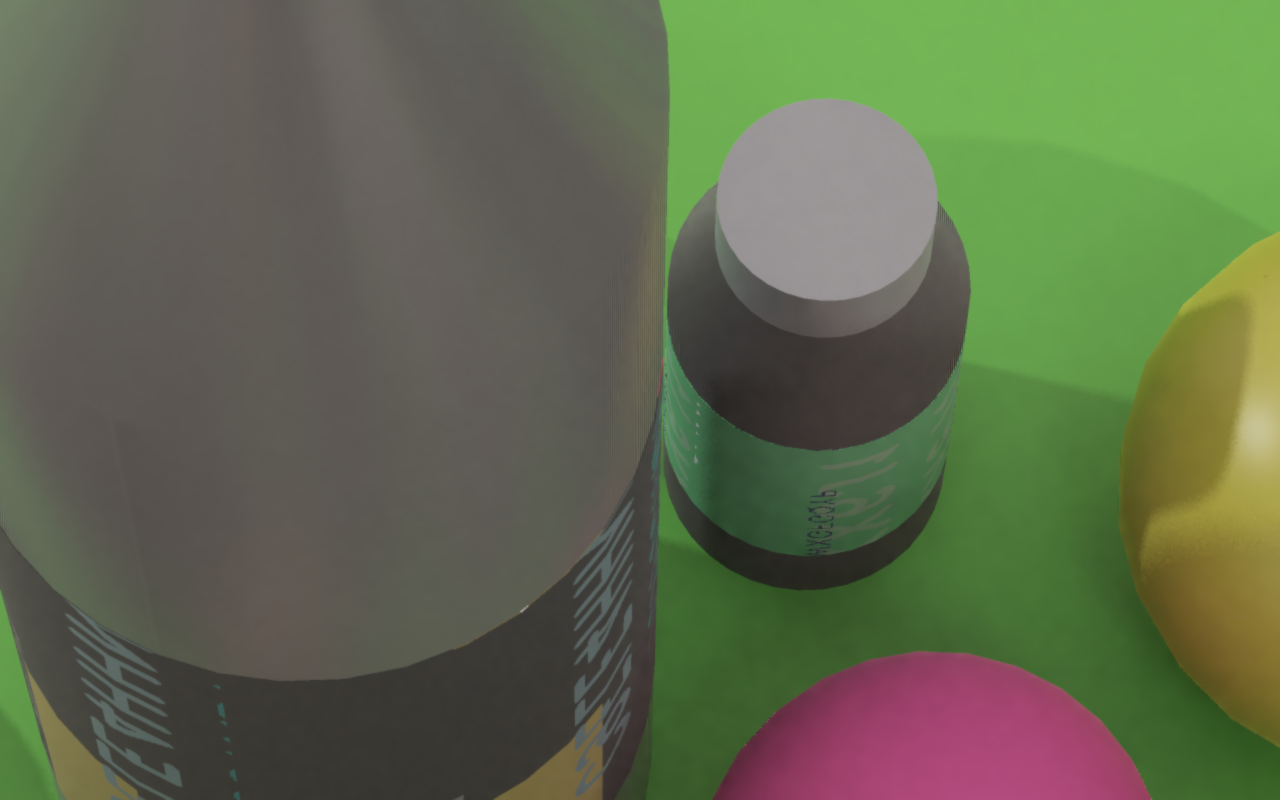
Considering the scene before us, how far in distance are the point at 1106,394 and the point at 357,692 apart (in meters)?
0.209

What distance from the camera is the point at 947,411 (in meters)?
0.842

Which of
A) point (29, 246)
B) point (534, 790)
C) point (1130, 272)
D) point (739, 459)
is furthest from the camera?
point (1130, 272)

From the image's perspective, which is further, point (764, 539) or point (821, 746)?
point (764, 539)

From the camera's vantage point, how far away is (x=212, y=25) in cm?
59.9

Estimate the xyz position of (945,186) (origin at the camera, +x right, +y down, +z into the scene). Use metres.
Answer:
(0.047, -0.033, 0.902)

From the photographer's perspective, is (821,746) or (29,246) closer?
(29,246)

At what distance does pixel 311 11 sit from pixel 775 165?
0.672 ft

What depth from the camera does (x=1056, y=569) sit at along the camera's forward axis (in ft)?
2.883

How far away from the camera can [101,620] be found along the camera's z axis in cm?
70.8

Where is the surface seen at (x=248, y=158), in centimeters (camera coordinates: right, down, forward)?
(-4.1, -2.5, 61.0)

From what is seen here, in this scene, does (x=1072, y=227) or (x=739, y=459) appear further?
(x=1072, y=227)

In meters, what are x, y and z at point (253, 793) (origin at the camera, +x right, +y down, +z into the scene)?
(-0.049, 0.050, 0.750)

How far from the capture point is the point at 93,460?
65.3cm

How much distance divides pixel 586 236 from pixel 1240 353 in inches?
7.93

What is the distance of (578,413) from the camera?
0.670 metres

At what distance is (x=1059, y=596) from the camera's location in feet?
2.877

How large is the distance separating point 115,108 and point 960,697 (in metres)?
0.231

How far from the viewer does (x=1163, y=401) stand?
828mm

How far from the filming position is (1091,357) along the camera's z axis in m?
0.891

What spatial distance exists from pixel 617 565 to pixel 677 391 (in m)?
0.106

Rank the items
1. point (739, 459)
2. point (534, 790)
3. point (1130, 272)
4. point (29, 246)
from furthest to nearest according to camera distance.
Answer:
point (1130, 272), point (739, 459), point (534, 790), point (29, 246)

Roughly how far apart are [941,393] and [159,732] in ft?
0.469
